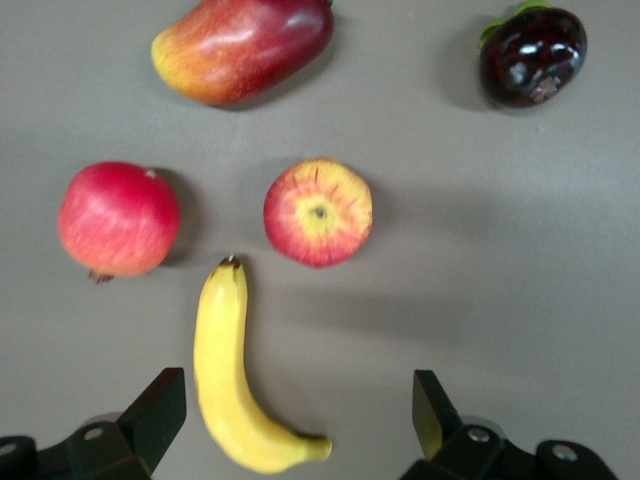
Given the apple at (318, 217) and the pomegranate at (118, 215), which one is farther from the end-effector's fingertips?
The pomegranate.

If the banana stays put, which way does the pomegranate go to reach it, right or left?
Right.

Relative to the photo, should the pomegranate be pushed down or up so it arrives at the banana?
Down.

